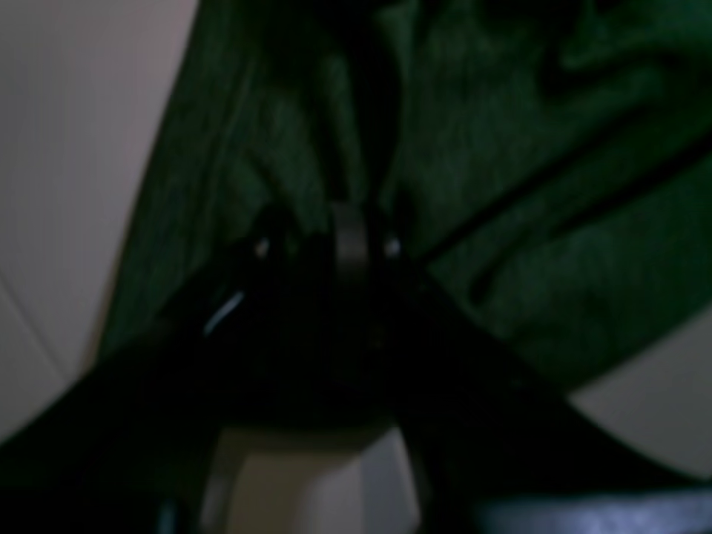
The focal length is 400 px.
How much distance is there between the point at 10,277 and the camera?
0.346 feet

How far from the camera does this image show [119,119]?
4.29 inches

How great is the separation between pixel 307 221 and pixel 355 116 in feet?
0.105

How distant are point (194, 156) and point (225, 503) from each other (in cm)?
9.9

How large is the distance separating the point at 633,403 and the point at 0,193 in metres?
0.192

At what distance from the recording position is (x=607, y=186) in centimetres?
12.1

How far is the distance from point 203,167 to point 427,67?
0.069 meters

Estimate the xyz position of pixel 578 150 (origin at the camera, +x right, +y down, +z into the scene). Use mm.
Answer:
(63, -33, 120)

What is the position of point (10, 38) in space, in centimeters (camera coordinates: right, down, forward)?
(-9.9, -6.6, 10.6)

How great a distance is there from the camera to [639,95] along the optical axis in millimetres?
122

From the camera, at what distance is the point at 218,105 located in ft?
0.361

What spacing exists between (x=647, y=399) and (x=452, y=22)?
12.2 cm

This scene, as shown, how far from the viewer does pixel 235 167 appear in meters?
0.110

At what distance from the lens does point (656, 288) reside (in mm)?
122

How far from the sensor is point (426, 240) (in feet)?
0.377

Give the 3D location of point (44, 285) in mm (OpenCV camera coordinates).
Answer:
(-89, 5, 106)

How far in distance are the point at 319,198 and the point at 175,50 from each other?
59 millimetres

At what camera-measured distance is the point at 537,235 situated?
119 millimetres
